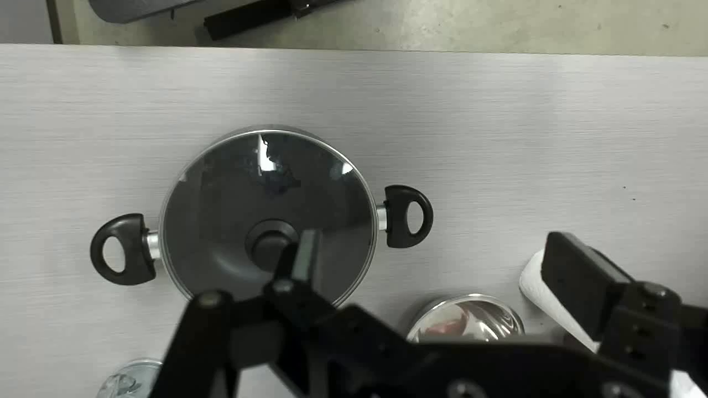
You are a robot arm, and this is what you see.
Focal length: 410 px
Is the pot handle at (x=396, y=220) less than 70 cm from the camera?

Yep.

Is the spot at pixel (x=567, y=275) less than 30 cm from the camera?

Yep.

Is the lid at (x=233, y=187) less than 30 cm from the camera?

Nope.

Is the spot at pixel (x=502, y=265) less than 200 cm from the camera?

Yep.

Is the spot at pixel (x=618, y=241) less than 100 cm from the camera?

Yep.

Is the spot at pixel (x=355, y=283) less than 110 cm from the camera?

Yep.

